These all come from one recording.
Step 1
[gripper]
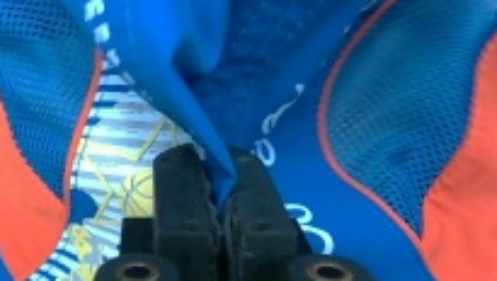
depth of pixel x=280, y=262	7.9cm
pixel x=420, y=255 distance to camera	14.8cm
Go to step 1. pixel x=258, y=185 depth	9.3cm
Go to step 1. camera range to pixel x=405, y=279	14.3cm
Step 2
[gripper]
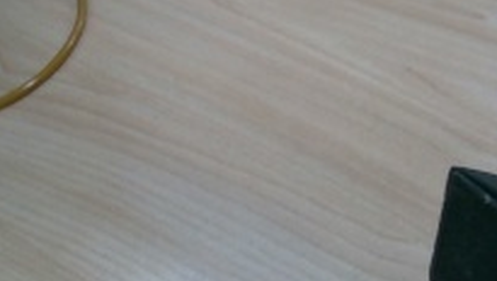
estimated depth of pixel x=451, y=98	28.6cm
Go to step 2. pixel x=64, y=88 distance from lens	27.2cm
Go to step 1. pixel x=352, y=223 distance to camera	14.4cm
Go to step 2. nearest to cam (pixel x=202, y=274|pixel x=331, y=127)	pixel x=202, y=274
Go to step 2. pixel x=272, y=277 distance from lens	22.5cm
